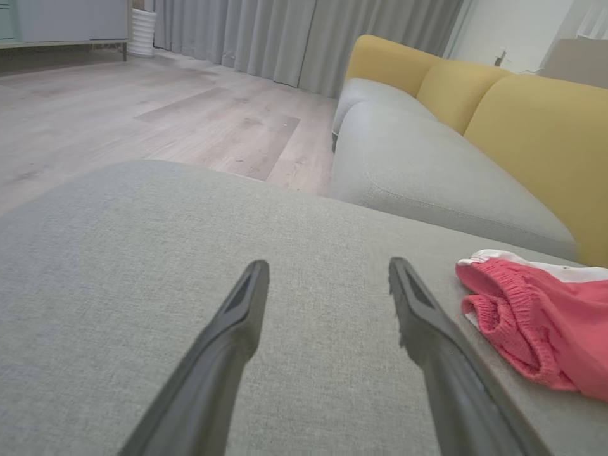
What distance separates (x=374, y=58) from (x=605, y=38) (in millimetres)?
1597

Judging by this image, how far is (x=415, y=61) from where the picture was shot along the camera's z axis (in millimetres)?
2534

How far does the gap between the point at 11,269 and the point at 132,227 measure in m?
0.092

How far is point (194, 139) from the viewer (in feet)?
5.050

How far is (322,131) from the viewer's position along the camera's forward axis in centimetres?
224.3

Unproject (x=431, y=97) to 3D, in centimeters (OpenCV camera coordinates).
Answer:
(91.7, -93.8, 219.0)

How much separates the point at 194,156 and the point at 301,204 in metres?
1.091

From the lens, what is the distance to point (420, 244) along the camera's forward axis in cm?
38.1

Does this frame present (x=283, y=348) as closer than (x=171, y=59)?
Yes

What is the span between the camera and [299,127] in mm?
2169

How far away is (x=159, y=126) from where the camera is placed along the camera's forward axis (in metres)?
1.571

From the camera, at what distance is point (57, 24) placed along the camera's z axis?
1.889m

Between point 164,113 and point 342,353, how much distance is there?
1860 mm

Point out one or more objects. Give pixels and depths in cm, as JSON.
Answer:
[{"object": "wood floor", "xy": [81, 107], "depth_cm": 153.8}, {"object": "garment", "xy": [606, 342], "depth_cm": 22.3}]

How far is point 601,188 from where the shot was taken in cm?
69.4

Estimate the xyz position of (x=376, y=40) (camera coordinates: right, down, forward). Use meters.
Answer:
(0.611, -1.579, 2.607)

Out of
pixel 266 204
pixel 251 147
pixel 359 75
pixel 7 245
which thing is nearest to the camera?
pixel 7 245

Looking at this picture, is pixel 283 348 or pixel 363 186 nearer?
pixel 283 348
